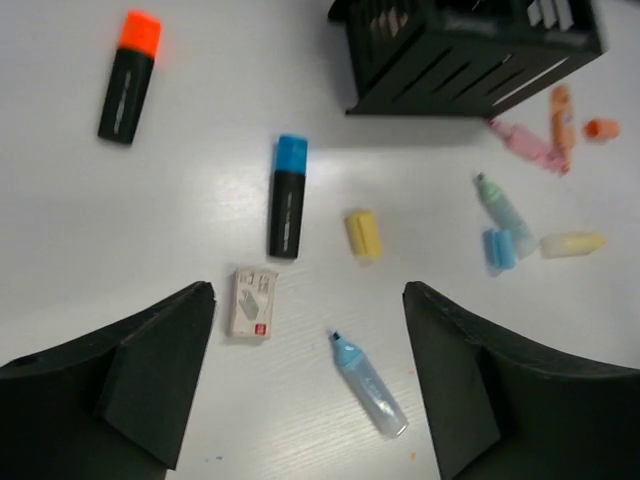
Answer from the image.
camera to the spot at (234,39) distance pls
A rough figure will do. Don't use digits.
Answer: thirty-four centimetres
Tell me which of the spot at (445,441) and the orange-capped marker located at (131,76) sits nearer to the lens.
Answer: the spot at (445,441)
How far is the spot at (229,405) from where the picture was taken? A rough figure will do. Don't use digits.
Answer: twenty-nine centimetres
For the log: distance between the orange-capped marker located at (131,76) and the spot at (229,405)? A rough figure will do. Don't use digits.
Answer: twenty-six centimetres
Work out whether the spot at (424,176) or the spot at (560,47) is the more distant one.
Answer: the spot at (424,176)
